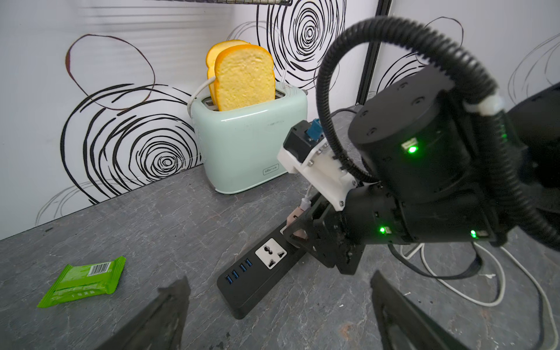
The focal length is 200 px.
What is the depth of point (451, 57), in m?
0.078
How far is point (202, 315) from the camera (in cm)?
24.9
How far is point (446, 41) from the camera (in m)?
0.077
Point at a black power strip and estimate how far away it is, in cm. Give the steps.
Location: (246, 281)
Endpoints: (246, 253), (273, 286)
Span in pixels = √((273 - 246)² + (286 - 253)²) = 43 px
True span ≈ 5.5 cm
Depth = focal length · true span / span in pixels = 200 · 5.5 / 43 = 25.6 cm
